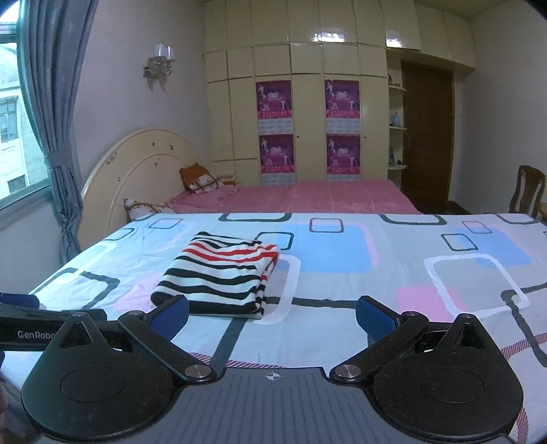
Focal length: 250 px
Prompt: Which is at less depth: the pink bedspread located at <307, 196> or the tall cream wardrobe located at <307, 113>?
Response: pink bedspread

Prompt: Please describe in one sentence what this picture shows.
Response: The picture shows a bedroom in which a folded striped cloth lies on a large bed with a patterned cover, with a tall wardrobe behind it and the jaws of a gripper in the foreground.

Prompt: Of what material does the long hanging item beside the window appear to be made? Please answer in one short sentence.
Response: It appears to be made of fabric.

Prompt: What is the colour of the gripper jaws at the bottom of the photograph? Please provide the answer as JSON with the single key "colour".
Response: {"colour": "black"}

Prompt: Range to point <238, 61>? Measure in metres. Just the number.
Response: 2.3

